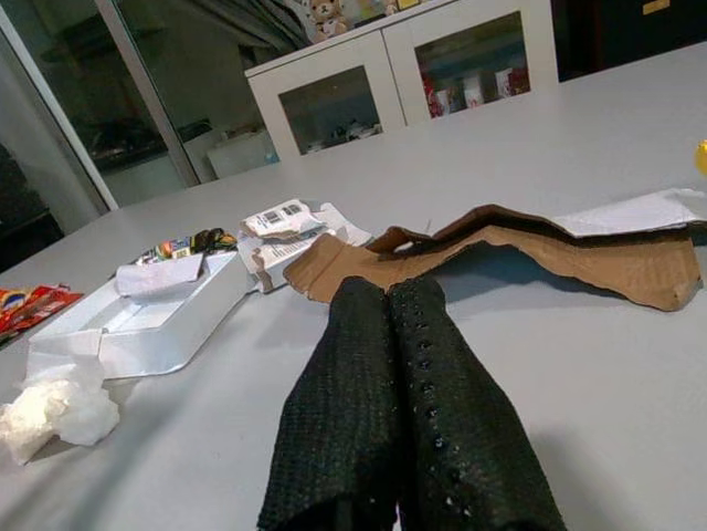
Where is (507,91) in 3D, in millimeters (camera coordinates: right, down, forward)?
(389, -423, 1098)

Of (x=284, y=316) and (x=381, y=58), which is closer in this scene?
(x=284, y=316)

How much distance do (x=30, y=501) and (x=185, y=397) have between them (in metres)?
0.09

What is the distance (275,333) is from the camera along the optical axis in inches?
11.64

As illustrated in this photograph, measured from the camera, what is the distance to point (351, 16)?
1237mm

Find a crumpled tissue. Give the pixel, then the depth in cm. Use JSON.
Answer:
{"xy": [56, 409], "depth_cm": 24.9}

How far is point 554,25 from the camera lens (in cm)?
98.4

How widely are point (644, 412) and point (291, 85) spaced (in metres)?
1.11

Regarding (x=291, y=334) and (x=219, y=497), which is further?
(x=291, y=334)

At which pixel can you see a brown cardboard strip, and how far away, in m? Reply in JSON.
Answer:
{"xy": [602, 262], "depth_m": 0.231}

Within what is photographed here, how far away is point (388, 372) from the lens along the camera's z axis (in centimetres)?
6.7

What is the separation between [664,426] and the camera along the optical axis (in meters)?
0.15

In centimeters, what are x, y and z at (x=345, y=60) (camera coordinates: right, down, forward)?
(-1.2, -48.4, 106.7)

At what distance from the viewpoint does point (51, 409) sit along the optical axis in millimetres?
248

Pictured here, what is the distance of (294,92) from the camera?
1144 millimetres

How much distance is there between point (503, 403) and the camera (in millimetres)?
64

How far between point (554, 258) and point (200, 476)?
0.674 ft

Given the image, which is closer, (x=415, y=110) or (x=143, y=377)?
(x=143, y=377)

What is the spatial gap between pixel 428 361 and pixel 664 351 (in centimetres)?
16.5
